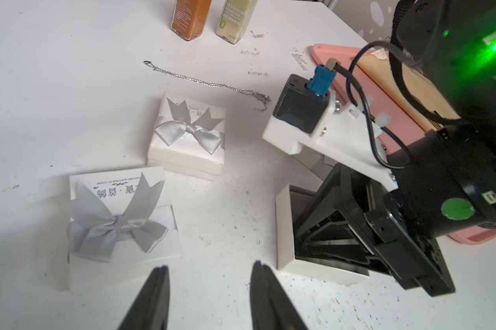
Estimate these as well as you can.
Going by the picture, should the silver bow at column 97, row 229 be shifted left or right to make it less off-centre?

right

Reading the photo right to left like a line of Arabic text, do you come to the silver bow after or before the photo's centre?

after

